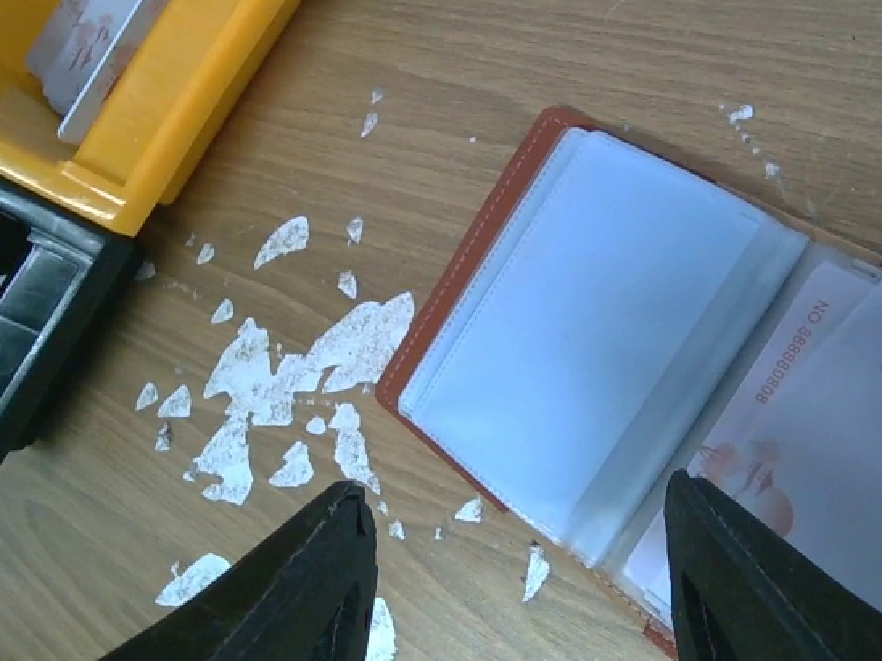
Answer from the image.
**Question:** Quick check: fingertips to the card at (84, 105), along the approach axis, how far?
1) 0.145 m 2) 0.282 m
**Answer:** 1

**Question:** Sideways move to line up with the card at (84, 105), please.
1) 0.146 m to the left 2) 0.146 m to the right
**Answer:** 1

